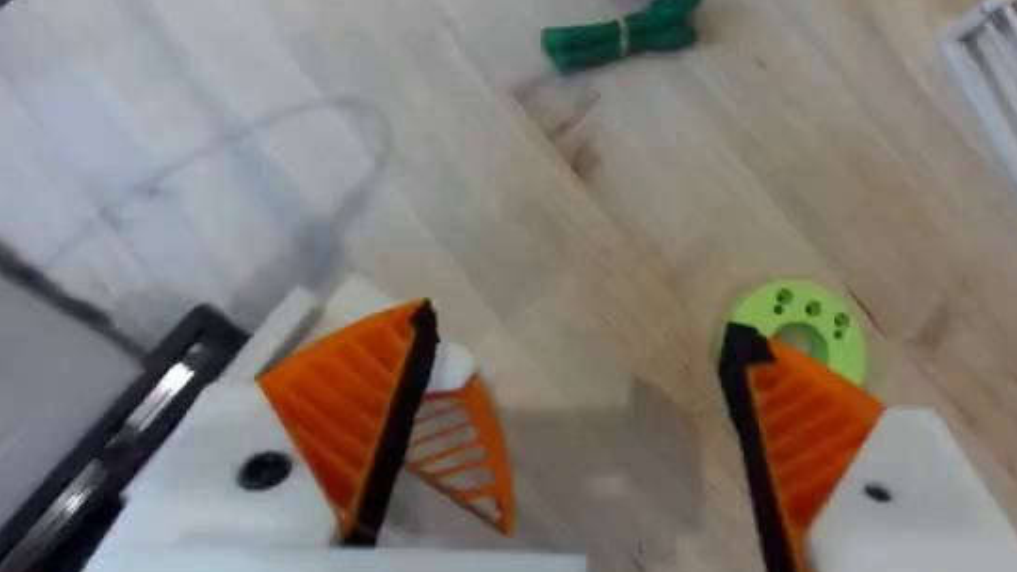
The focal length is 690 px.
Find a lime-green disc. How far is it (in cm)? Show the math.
Position in the image: (791, 311)
Endpoints: (750, 291), (865, 349)
Size in pixels = √((865 − 750)² + (349 − 291)²) = 129 px
Physical size ≈ 7.7 cm
Distance = focal length × physical size / size in pixels = 690 × 7.7 / 129 = 41.2 cm
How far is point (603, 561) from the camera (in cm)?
39.1
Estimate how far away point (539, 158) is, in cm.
42.4
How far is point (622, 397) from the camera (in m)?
0.41
